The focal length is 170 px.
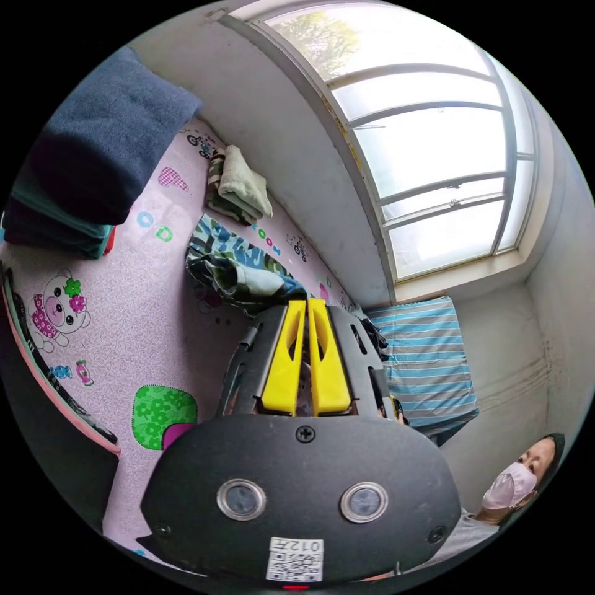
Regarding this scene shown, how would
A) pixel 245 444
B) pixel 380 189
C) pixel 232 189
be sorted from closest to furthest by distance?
1. pixel 245 444
2. pixel 232 189
3. pixel 380 189

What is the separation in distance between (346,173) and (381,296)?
1.370 m

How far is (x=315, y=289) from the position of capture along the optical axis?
1073 mm

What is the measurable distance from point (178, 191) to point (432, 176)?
153.7 cm

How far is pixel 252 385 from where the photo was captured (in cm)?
6.7

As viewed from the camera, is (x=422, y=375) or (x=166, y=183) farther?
(x=422, y=375)

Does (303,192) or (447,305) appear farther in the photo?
(447,305)

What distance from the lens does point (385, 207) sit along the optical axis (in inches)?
46.96

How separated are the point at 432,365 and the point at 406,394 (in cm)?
37.3

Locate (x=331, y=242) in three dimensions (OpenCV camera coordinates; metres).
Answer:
(0.228, -0.432, 1.202)

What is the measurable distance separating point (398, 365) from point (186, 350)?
1.746 metres

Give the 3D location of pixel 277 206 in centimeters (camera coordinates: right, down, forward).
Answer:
(-12.5, -56.2, 92.4)

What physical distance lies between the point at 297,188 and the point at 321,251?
530 millimetres

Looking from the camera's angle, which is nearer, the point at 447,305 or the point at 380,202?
the point at 380,202

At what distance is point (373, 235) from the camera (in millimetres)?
1100

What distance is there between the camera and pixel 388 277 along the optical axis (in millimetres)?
1478

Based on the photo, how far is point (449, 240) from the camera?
1350 millimetres

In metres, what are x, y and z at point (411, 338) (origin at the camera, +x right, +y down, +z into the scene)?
(1.138, 0.365, 1.548)

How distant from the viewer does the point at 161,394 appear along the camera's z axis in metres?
0.256

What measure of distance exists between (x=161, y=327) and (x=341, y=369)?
38.6 centimetres

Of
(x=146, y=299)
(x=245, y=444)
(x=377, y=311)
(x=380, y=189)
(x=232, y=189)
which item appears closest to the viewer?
(x=245, y=444)

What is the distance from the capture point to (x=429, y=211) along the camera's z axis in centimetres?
109.9

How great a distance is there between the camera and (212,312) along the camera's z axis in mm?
427
